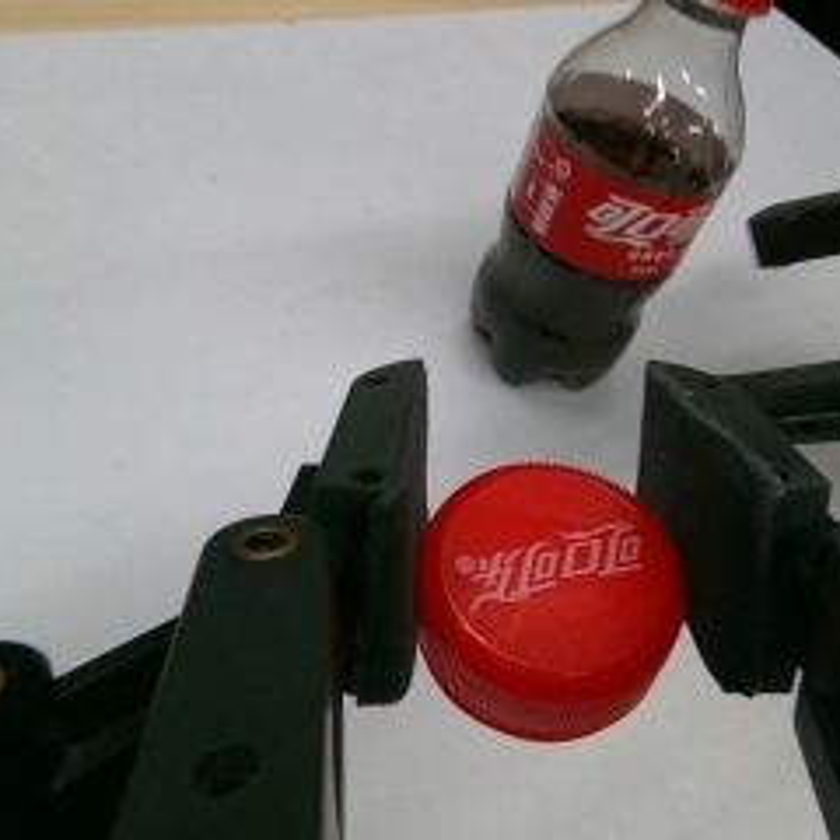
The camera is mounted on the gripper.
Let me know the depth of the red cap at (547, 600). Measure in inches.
I'd say 3 inches.
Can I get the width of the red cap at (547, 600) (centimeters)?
3 centimeters wide.
